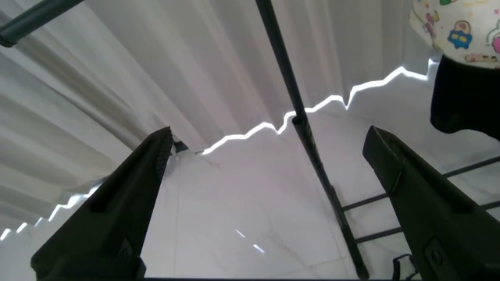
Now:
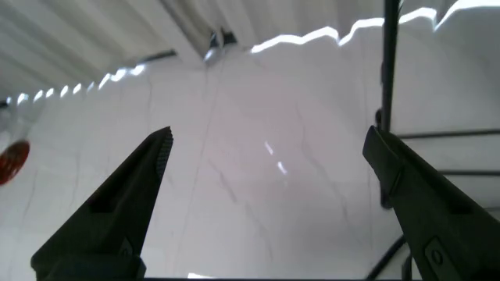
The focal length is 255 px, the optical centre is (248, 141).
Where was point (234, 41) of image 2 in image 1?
[186, 149]
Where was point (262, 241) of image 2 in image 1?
out of view
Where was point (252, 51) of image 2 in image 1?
[204, 153]
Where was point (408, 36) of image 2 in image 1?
[328, 117]
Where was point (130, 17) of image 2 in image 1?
[81, 148]
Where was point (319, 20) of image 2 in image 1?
[256, 117]
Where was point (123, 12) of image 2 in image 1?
[72, 145]
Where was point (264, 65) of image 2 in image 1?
[217, 164]
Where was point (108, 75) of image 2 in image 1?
[58, 206]
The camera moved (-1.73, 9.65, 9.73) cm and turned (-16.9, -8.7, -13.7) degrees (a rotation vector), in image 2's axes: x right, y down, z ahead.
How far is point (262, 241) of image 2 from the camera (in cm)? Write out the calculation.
Same point in image 1: out of view, so can't triangulate
Depth by eye ≈ 104.7 cm
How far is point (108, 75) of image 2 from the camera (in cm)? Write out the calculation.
Same point in image 1: (58, 206)
Lens distortion: small
Corrected for the turn = (58, 206) rotated by (16.9, 8.7, 13.7) degrees = (113, 90)
Shift in y = 90 - 75 = 15 px
Pixels from centre = 90 - 141 = -51 px
Depth = (focal length * move down - pixels from centre * move ahead) / shift = (255 * 9.65 - (-51) * 9.73) / 15 = (2460.75 - (-496.23)) / 15 = 2956.98 / 15 = 197.1 cm
